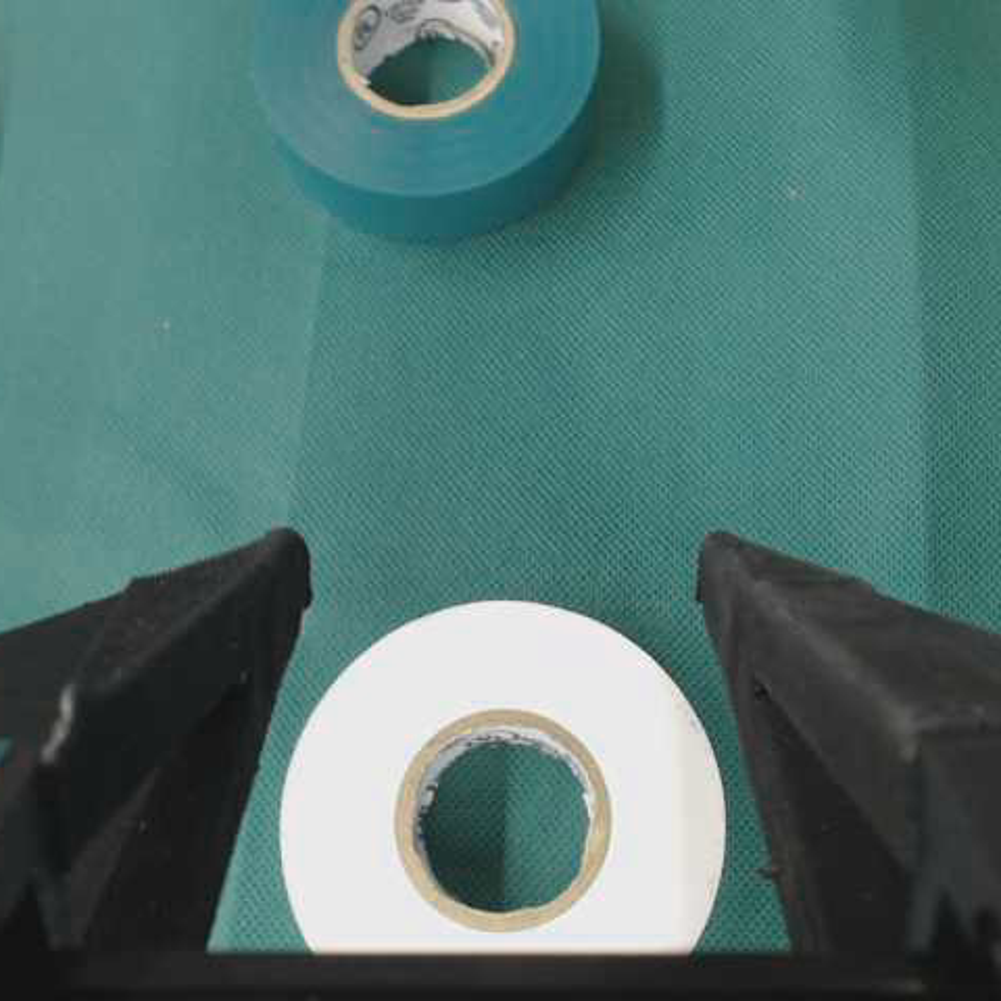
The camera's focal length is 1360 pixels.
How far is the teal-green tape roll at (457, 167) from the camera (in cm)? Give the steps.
True span ≈ 6.4 cm
Edge pixels: (270, 120), (589, 120)
Span in the image = 589 − 270 = 319 px
Distance = focal length × true span ÷ span in the image = 1360 × 6.4 ÷ 319 = 27.3 cm
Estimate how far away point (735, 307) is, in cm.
27.6
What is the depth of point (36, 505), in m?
0.269
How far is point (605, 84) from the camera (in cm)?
29.5
